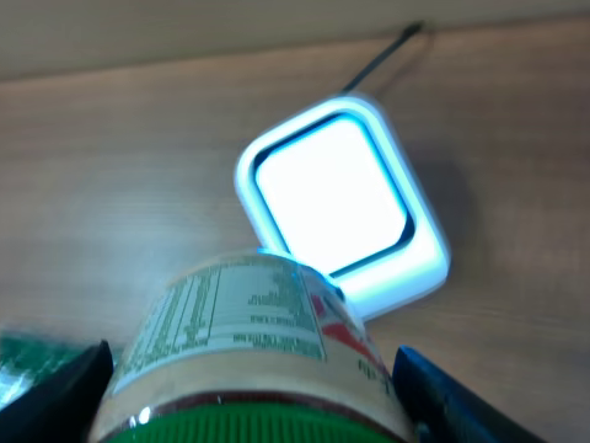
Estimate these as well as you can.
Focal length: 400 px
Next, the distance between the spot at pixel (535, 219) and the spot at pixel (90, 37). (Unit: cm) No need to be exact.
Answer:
40 cm
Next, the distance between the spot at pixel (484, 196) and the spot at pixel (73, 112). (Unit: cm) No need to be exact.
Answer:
39 cm
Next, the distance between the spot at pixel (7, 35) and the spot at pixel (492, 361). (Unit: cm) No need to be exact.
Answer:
49 cm
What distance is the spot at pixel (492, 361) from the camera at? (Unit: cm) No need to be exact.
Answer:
26 cm
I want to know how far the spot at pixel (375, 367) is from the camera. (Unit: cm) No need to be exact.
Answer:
8 cm
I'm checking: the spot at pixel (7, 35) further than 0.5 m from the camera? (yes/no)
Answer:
no
